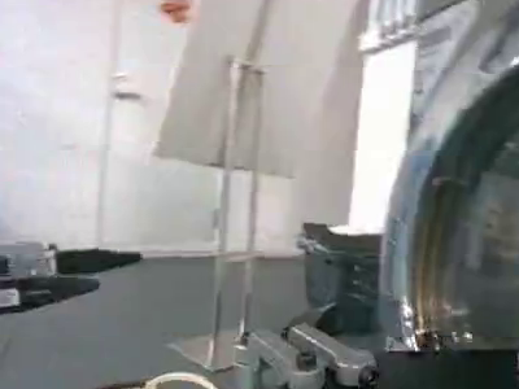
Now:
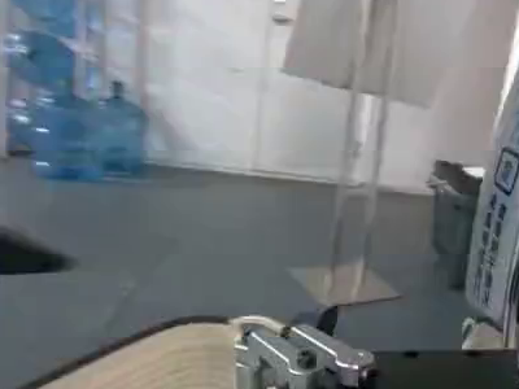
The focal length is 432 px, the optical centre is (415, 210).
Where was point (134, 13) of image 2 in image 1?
out of view
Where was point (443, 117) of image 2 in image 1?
[302, 181]
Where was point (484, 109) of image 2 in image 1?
[340, 172]
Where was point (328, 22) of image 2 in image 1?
[199, 111]
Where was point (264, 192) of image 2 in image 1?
[116, 272]
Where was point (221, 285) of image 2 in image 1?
[95, 371]
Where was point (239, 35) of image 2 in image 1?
[75, 110]
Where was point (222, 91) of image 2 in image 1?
[55, 169]
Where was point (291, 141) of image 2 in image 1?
[143, 216]
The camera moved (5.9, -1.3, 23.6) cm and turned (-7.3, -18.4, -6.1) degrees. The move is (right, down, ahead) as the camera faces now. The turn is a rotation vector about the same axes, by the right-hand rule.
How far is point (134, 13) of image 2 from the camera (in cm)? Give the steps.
In image 1: out of view, so can't triangulate
Depth by eye ≈ 250.7 cm
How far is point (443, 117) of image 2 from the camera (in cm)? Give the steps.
In image 1: (302, 181)
Lens distortion: small
With the camera's turn undone = (302, 181) rotated by (7.3, 18.4, 6.1) degrees = (449, 122)
Disparity in x = 449 − 443 = 6 px, too small to triangulate
Depth by eye ≈ 289.4 cm
